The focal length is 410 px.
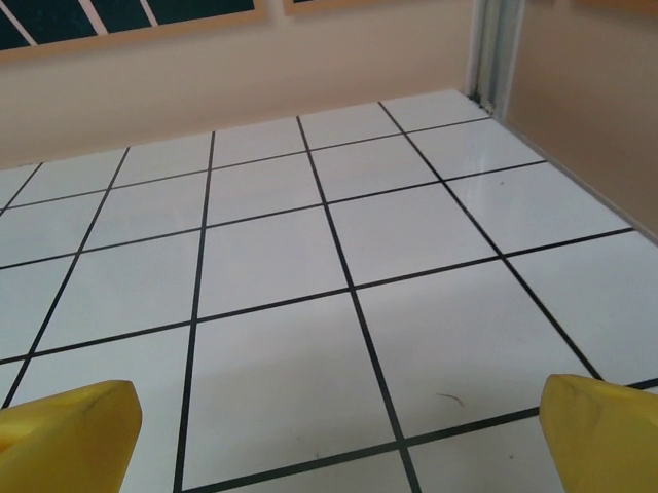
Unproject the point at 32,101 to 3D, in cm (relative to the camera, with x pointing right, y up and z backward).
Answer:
(-33.6, 17.0, -45.6)

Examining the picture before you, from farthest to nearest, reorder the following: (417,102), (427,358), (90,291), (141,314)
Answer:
(417,102) → (90,291) → (141,314) → (427,358)

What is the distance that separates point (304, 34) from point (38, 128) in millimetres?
331

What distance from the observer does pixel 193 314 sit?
0.25 m

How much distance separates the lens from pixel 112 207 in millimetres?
367

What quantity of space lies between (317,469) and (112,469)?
0.11m

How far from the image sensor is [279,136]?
44.5cm

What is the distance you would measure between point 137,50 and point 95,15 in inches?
1.86

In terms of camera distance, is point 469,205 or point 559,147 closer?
point 469,205

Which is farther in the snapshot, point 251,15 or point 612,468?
point 251,15

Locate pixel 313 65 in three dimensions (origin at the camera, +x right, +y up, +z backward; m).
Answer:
(-0.019, 0.221, -0.482)

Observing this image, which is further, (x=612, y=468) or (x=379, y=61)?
(x=379, y=61)

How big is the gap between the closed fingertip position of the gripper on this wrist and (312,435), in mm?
107

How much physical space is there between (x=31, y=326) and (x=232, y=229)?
0.15m

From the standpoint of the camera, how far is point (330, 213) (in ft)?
1.06

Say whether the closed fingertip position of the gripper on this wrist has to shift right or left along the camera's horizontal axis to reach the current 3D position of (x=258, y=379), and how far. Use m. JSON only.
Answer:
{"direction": "left", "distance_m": 0.039}

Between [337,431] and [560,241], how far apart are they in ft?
0.63

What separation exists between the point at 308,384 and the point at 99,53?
0.44 m

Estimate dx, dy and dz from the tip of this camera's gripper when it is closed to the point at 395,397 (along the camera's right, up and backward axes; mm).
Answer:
(30, -37, -103)

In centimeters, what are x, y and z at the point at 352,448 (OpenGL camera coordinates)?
(1.0, -8.8, -18.0)

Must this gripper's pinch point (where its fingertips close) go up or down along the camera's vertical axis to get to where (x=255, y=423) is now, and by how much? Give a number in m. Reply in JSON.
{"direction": "down", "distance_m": 0.049}

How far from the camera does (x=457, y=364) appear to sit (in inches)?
8.15

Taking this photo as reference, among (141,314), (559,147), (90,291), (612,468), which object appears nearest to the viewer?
(612,468)

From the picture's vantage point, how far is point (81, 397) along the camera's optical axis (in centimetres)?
8.0

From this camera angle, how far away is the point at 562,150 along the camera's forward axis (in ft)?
1.36

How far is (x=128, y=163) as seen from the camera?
435 millimetres

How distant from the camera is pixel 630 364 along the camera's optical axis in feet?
0.64
